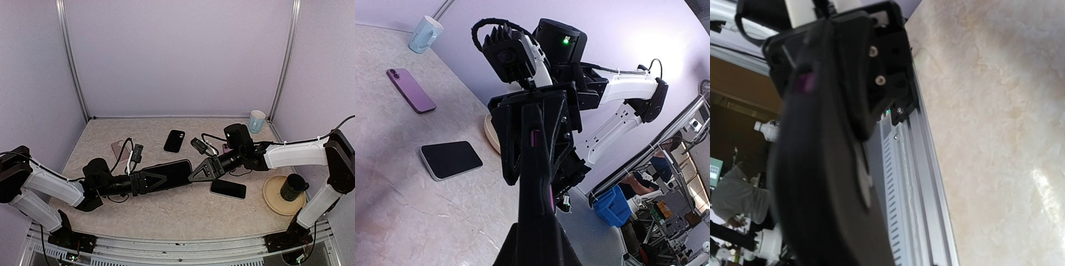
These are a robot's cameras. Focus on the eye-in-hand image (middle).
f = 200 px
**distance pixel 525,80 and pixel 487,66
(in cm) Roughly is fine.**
Around 60 centimetres

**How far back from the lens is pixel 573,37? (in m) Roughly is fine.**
Around 0.23 metres

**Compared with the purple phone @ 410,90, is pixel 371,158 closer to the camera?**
Yes

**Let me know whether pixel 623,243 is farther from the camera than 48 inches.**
No

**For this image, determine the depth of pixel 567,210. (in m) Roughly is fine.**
Around 0.57 metres

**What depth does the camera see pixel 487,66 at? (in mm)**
Around 718 millimetres

